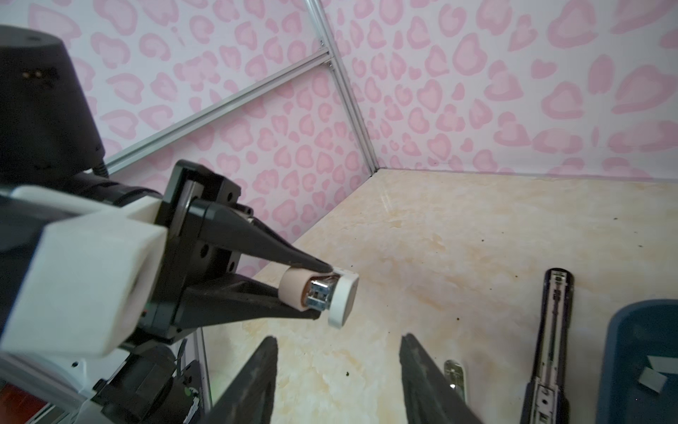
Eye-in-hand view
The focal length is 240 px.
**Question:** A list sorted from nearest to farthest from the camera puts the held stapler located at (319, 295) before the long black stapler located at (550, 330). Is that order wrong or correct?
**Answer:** correct

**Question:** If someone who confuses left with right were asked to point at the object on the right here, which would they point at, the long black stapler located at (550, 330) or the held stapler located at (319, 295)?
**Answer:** the held stapler

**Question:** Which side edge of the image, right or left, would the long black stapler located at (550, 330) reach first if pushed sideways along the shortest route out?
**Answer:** right

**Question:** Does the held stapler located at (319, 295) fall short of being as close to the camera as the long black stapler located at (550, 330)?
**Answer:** no

